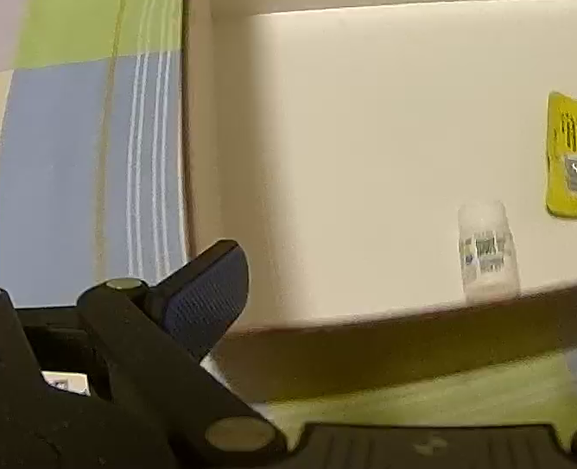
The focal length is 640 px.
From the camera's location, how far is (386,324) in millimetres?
191

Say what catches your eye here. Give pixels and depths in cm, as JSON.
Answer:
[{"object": "small white bottle", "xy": [488, 256], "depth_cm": 30.3}, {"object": "checked tablecloth", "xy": [14, 109], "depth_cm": 36.6}]

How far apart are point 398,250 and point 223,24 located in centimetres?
18.0

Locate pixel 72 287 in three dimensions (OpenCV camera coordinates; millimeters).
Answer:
(-112, 31, 322)

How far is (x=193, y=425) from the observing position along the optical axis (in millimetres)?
71

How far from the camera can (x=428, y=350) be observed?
0.769ft

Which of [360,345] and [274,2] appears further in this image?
[274,2]

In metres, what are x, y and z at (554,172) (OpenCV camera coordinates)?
(0.144, -0.031, 0.330)

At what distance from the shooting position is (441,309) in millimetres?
191

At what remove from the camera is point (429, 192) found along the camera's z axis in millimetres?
341

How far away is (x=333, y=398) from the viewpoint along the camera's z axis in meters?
0.30

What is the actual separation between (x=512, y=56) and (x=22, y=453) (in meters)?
0.38

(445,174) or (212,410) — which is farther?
(445,174)

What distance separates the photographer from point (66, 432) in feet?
0.22

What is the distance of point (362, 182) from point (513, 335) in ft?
0.44

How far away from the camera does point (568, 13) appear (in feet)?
1.29

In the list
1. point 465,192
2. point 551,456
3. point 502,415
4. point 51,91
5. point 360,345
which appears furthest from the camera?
point 51,91

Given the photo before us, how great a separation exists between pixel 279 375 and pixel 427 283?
0.11 m
